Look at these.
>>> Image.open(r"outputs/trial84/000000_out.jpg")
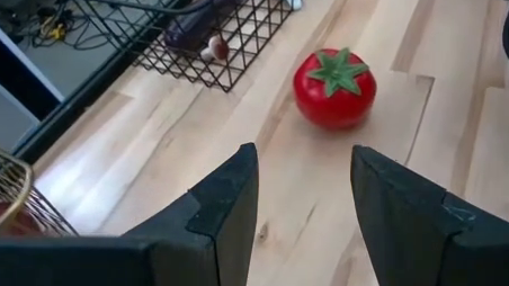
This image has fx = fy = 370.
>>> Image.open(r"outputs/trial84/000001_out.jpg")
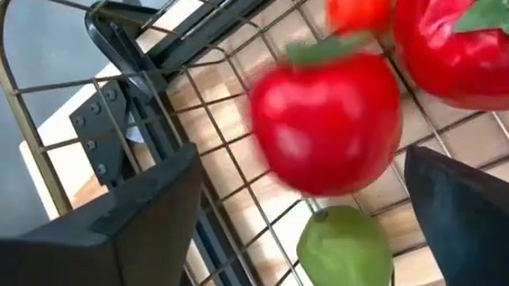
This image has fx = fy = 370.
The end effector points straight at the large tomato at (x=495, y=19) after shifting 2.5 in to the right and 1.5 in up.
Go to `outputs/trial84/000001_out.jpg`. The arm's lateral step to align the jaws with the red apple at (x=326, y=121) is 0.4 in to the right.
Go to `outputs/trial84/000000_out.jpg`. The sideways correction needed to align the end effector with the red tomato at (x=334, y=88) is 1.5 in to the right.
